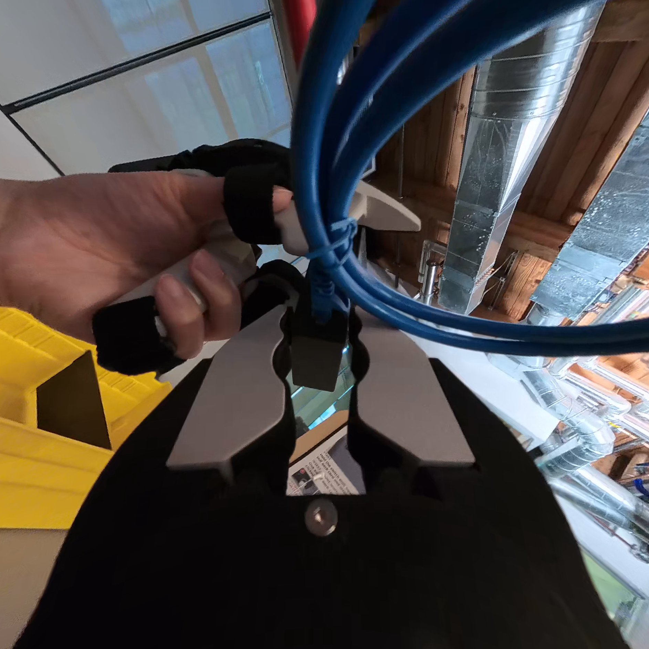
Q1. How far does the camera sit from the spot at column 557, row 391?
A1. 2.38 m.

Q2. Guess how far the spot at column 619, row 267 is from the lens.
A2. 1.56 m.

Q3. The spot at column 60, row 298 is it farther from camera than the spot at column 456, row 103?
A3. No.

